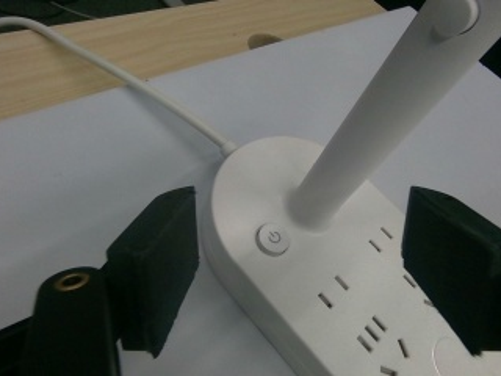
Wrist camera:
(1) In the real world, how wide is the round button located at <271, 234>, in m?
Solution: 0.015 m
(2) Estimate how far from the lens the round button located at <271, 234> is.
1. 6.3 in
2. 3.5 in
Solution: 1
